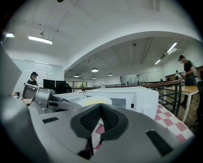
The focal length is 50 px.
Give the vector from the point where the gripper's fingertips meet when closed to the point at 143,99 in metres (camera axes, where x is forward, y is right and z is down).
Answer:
(0.045, 0.177, 0.021)

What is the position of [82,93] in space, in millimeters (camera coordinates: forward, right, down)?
(335, -140, 91)

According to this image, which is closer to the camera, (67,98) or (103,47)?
(67,98)

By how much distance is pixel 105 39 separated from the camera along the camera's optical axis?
112.5 centimetres

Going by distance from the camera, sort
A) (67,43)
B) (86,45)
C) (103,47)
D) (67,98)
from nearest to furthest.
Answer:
(67,98) → (103,47) → (86,45) → (67,43)

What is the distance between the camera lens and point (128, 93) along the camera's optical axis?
20.6cm

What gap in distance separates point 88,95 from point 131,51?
4192 millimetres

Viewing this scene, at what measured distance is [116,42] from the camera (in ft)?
3.429

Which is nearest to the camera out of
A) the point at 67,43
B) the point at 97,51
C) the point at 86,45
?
the point at 97,51

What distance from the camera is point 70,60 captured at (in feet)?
7.632

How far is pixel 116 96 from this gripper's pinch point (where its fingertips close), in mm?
157

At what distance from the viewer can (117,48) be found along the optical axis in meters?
2.829

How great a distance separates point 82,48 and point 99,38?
0.888 meters

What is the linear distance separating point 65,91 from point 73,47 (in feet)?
9.114

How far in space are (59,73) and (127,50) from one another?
192.13 inches

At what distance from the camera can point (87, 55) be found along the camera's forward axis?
1.592m

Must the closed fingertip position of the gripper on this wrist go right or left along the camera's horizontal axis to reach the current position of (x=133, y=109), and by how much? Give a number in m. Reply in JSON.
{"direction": "right", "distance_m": 0.161}

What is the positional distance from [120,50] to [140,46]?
1448mm

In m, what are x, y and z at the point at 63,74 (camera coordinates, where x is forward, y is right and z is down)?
(2.584, -2.489, -0.455)

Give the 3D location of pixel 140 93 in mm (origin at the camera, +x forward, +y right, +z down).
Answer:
(159, 157, 51)

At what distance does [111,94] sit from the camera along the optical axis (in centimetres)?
25.1

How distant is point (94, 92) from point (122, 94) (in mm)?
179

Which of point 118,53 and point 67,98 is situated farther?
point 118,53

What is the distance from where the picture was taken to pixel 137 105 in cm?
15.9

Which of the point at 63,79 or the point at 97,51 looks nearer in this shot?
the point at 97,51

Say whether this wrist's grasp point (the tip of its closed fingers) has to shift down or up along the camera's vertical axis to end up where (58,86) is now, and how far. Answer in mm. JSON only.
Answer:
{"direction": "down", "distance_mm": 67}

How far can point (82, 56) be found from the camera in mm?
1623
